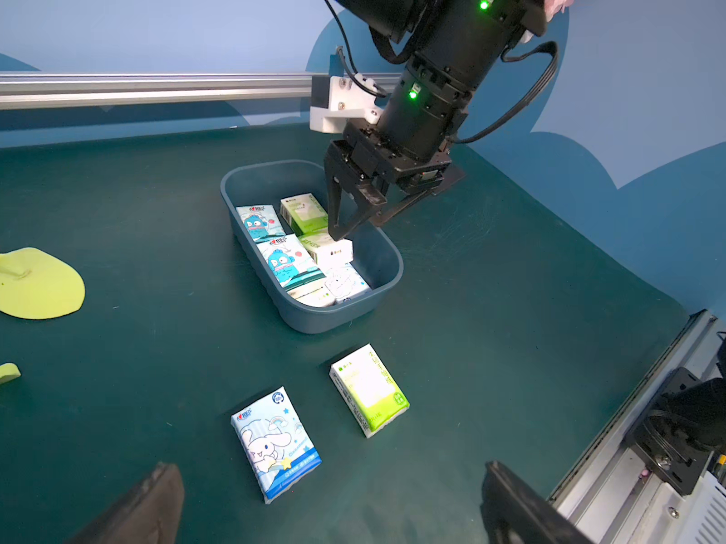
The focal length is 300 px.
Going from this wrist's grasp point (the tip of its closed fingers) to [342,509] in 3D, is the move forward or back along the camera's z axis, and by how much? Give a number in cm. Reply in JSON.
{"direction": "forward", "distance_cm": 15.6}

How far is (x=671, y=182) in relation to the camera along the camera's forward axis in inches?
22.72

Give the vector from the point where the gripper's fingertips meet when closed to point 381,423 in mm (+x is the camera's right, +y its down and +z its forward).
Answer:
(26, 76, 188)

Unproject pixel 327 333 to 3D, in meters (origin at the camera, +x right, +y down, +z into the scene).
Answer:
(-0.043, 0.068, 0.347)

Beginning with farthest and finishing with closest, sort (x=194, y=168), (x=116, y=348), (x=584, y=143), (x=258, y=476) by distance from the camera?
(x=584, y=143)
(x=194, y=168)
(x=116, y=348)
(x=258, y=476)

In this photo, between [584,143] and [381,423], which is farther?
[584,143]

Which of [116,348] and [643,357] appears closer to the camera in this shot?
[116,348]

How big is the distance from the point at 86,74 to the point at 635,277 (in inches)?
36.38

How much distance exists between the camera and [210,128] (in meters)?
0.54

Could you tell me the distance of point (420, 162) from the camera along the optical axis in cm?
25.8

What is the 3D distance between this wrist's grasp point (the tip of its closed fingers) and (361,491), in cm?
21.0

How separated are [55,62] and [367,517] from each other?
644 mm

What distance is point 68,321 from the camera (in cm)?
26.9

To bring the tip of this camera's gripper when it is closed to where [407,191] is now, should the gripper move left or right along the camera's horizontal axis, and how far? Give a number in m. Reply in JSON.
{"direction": "right", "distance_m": 0.045}

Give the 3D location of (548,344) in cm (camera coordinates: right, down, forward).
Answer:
(24.9, 9.4, 43.7)

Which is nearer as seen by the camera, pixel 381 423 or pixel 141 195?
pixel 381 423

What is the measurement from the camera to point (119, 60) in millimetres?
432

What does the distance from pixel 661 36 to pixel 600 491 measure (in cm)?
64.4

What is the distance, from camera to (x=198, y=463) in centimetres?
23.5

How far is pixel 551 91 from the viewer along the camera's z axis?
2.196 feet

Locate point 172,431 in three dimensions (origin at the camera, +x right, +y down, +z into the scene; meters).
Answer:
(-0.167, 0.131, 0.242)

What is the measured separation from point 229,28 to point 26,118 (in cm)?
31.6

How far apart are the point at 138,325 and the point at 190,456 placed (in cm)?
13.8

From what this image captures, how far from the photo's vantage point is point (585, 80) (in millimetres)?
632

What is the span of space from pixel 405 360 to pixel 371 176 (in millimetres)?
202

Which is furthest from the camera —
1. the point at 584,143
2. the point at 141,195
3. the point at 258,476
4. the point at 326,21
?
the point at 584,143

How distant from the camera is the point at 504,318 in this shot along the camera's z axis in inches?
17.50
